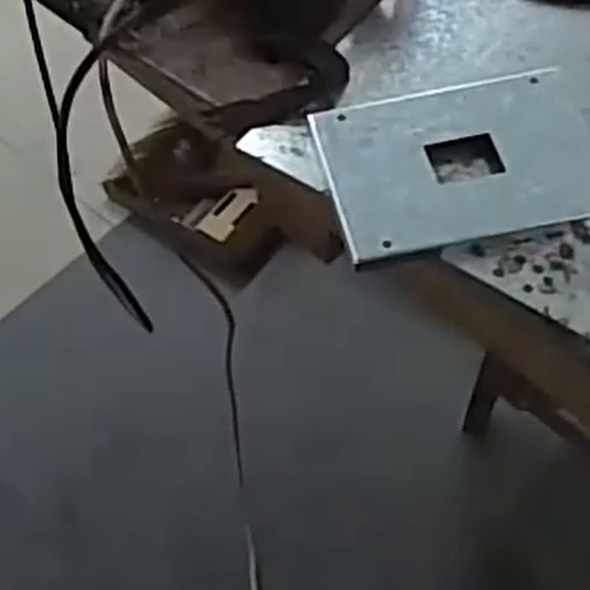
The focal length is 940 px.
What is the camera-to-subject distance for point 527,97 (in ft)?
2.195

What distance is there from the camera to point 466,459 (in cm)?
119.4

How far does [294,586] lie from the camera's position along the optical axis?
1140 mm

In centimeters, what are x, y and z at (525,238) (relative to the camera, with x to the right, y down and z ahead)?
(14.7, -3.6, 61.5)

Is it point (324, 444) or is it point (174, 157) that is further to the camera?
point (174, 157)

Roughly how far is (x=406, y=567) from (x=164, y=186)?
28.48 inches

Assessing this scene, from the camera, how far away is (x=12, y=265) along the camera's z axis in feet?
6.368

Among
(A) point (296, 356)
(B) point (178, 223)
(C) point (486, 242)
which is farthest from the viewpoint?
(B) point (178, 223)

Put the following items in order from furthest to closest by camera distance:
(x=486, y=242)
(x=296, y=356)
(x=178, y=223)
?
1. (x=178, y=223)
2. (x=296, y=356)
3. (x=486, y=242)

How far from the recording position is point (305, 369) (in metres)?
1.139

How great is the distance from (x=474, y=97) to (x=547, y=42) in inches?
3.56

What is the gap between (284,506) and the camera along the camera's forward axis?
1.141m

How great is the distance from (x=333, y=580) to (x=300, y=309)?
1.094ft

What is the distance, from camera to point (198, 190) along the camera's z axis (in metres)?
1.556

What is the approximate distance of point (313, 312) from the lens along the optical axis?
3.733ft

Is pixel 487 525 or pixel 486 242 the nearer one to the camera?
pixel 486 242

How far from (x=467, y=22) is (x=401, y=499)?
64.2 cm

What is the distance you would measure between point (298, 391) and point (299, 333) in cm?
7.0

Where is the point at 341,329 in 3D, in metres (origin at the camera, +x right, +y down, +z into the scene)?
(0.056, 0.043, 1.153)

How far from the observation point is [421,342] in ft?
3.879

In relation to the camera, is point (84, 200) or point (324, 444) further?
point (84, 200)

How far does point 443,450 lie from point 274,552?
0.811 feet

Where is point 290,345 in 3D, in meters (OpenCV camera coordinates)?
(-0.006, 0.060, 1.131)
